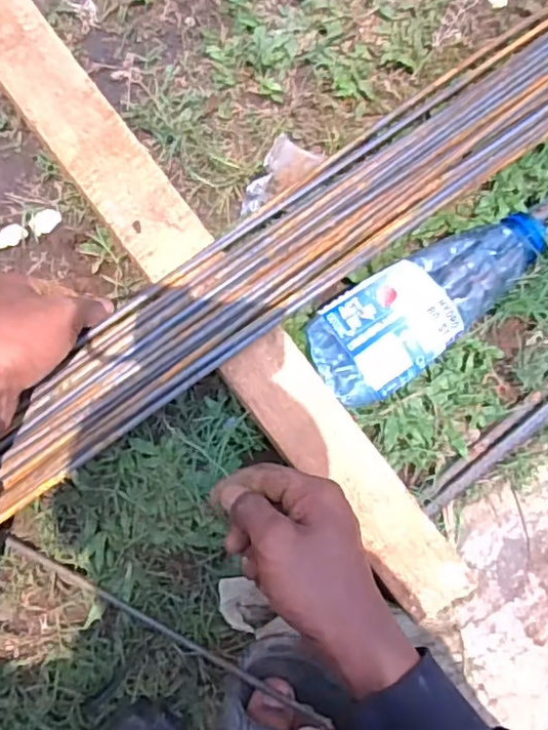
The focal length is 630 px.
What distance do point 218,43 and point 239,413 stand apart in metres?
0.292

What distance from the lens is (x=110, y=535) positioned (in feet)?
1.493

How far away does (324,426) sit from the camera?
0.444 m

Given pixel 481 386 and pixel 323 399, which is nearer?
pixel 323 399

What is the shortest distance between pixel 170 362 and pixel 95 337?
0.173 ft

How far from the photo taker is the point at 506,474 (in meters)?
0.501

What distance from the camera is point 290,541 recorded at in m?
0.360

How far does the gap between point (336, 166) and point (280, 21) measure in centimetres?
14.7

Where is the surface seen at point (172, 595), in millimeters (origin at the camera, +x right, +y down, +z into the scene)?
(-73, 165, 459)

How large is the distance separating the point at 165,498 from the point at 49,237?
0.213 meters

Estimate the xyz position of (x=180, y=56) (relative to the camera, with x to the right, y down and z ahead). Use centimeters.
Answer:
(-7.3, -24.3, 49.0)

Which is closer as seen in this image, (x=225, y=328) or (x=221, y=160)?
(x=225, y=328)

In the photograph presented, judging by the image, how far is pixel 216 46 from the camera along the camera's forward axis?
0.492m

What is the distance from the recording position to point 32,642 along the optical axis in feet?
1.461

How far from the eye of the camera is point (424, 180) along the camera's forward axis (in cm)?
45.3

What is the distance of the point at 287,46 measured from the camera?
500 mm

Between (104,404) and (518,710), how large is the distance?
1.247ft

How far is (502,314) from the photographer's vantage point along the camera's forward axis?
48.3 centimetres

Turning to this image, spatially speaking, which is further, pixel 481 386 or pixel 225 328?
pixel 481 386

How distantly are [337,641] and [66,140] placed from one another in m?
0.369

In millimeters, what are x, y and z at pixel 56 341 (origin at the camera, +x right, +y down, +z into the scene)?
(-124, -13, 361)
